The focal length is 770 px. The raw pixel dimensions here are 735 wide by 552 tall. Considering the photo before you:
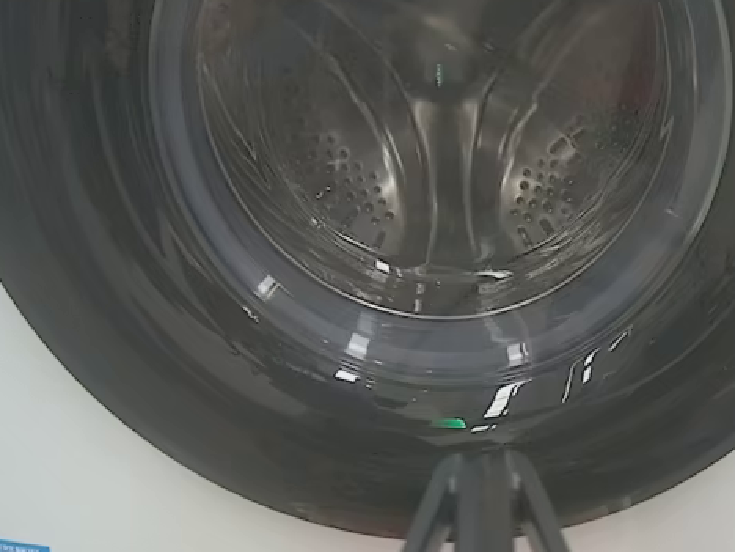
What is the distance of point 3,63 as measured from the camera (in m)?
0.41

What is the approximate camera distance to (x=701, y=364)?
1.405ft

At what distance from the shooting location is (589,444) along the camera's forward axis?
45.3 cm

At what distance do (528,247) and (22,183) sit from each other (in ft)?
0.93

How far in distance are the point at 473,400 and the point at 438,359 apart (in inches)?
1.58

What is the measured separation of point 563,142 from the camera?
1.489ft

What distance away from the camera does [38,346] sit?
19.82 inches

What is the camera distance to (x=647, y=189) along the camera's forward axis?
17.78 inches

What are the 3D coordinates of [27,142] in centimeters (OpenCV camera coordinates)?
(-16.8, -6.4, 42.6)

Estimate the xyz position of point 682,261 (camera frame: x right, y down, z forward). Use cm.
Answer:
(18.2, -0.9, 42.7)

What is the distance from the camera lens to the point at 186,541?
0.56 meters

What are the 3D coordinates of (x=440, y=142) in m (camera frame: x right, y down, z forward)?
(0.046, -0.078, 0.473)

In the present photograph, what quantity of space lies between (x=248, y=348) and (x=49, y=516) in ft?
0.72

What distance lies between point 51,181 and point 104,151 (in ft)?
0.10

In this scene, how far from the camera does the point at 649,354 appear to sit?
0.44m

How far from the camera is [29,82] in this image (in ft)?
1.38

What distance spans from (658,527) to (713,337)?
0.18 meters

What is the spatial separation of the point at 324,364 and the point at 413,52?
19.3cm
